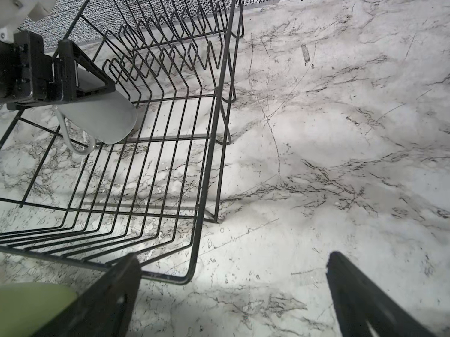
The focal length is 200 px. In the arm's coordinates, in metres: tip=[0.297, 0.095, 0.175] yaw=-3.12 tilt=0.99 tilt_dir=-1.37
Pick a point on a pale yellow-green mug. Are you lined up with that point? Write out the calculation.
Pale yellow-green mug: at (11, 310)
Where the gripper would land if it went straight down: (271, 269)
Gap right in the image ~ -0.265 m
Gap up in the image ~ -0.039 m
Image right, in the arm's axes = (cos(yaw), sin(yaw)) = (cos(-3.12), sin(-3.12)) = (-1.000, -0.022)
Image up, in the arm's axes = (-sin(yaw), cos(yaw)) = (0.022, -1.000)
Move = gap right * image right + gap up * image up = -0.265 * (-1.000, -0.022) + (-0.039) * (0.022, -1.000) = (0.264, 0.045) m
Goal = tip + move = (0.297, 0.095) + (0.264, 0.045) = (0.561, 0.140) m
Length of the move = sqrt(0.264**2 + 0.045**2) = 0.268 m
Lined up (within 0.02 m)? 0.268 >= 0.02, so no
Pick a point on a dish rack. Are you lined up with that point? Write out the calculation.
Dish rack: at (79, 212)
Where the gripper would land if it went straight down: (271, 269)
Gap right in the image ~ -0.324 m
Gap up in the image ~ 0.077 m
Image right, in the arm's axes = (cos(yaw), sin(yaw)) = (cos(-3.12), sin(-3.12)) = (-1.000, -0.022)
Image up, in the arm's axes = (-sin(yaw), cos(yaw)) = (0.022, -1.000)
Move = gap right * image right + gap up * image up = -0.324 * (-1.000, -0.022) + 0.077 * (0.022, -1.000) = (0.326, -0.070) m
Goal = tip + move = (0.297, 0.095) + (0.326, -0.070) = (0.623, 0.025) m
Length of the move = sqrt(0.326**2 + (-0.070)**2) = 0.333 m
Lined up (within 0.02 m)? 0.333 >= 0.02, so no
